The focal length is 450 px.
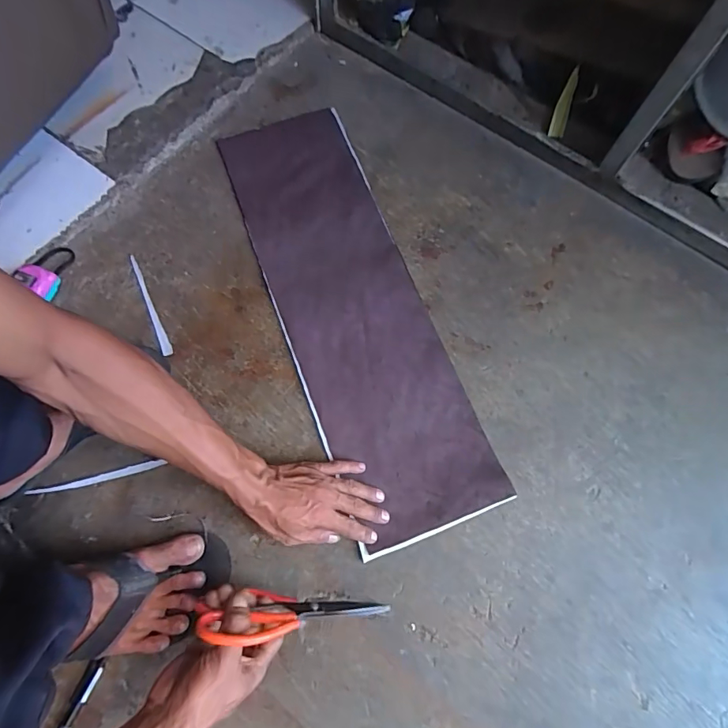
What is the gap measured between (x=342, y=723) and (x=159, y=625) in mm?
230

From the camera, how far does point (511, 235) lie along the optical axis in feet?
2.331

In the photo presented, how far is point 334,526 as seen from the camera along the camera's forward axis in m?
0.520

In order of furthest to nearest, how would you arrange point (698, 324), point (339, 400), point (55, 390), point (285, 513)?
1. point (698, 324)
2. point (339, 400)
3. point (285, 513)
4. point (55, 390)

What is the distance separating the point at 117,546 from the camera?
21.58 inches

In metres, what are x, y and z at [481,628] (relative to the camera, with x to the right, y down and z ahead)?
(0.140, 0.316, 0.539)

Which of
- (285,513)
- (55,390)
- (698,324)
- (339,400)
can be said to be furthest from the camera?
(698,324)

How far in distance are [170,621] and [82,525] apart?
168mm

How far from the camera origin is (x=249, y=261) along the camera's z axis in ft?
2.234

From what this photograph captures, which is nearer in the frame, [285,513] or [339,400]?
[285,513]

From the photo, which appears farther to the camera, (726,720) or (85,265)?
(85,265)

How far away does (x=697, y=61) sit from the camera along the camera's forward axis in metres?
0.545

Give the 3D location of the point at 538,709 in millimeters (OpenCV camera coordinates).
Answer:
(200, 395, 514)

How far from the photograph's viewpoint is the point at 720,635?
0.542 metres

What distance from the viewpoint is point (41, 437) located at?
1.717 feet

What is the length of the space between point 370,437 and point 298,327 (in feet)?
0.615

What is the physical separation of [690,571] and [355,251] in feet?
1.994

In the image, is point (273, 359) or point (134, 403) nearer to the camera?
point (134, 403)

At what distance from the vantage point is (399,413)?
610 mm

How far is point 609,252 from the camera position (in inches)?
27.86

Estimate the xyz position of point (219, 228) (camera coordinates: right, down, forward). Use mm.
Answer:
(-226, -211, 702)

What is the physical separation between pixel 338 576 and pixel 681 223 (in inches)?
28.83

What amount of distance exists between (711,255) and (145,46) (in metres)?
0.998
